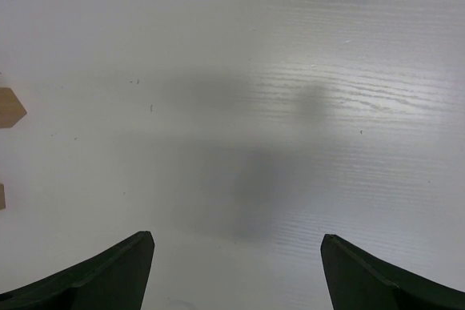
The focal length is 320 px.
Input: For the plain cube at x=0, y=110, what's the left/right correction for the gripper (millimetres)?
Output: 223 mm left.
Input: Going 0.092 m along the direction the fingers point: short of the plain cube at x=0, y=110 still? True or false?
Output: True.
